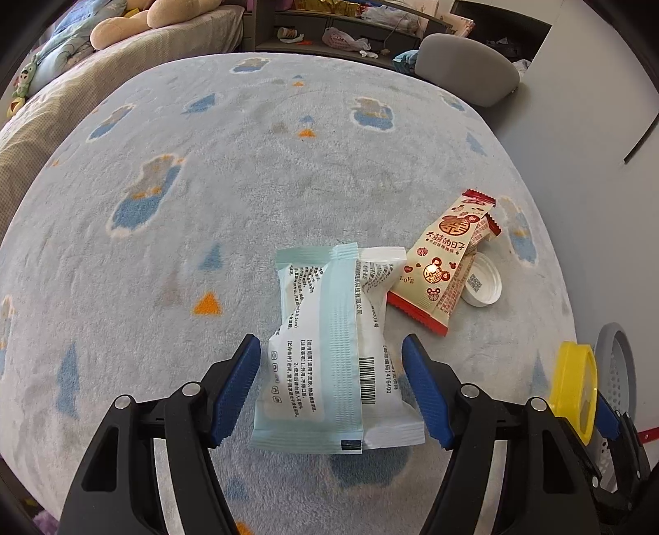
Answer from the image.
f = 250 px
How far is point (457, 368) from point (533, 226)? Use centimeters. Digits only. 20.8
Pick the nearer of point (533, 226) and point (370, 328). point (370, 328)
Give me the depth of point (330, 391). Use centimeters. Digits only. 9.3
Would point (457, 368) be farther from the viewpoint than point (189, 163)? No.
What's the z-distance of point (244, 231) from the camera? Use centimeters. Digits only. 15.0
